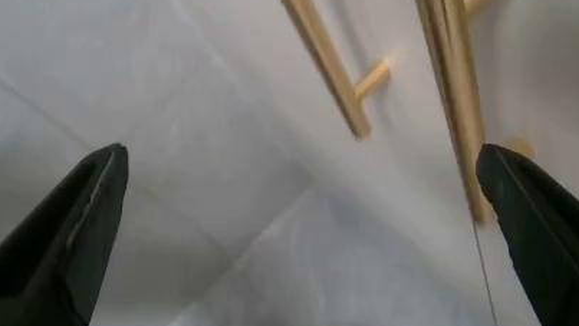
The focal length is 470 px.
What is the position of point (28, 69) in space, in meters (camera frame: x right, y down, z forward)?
(-0.294, -0.105, 0.518)

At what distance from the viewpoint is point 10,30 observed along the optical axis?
486mm

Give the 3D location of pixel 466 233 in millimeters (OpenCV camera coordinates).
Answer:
(142, 57, 384)

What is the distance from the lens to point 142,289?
833 millimetres

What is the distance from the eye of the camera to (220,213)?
2.706 ft

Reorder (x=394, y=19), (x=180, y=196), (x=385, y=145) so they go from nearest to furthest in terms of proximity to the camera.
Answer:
(x=394, y=19) < (x=385, y=145) < (x=180, y=196)

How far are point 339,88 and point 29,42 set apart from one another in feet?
1.382

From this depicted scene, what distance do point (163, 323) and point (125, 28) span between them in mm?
603

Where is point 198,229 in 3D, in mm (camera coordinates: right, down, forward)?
(-158, 115, 818)

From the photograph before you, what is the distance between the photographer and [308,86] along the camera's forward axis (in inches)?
16.43

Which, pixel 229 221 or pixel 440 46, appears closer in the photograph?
pixel 440 46

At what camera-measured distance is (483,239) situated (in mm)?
363

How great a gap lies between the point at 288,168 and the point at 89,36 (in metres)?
0.428

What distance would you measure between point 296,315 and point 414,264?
0.224 m

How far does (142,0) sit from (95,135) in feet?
0.609

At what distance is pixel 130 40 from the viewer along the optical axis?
57.1 cm

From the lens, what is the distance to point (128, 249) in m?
0.765

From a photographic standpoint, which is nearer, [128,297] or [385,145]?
[385,145]

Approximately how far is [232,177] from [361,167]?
1.147ft

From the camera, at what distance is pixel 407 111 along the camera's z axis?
29.1 centimetres

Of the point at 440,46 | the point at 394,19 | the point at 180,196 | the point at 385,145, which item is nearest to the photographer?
the point at 440,46

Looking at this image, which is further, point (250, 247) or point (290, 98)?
point (250, 247)

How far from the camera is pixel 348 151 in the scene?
48.3cm
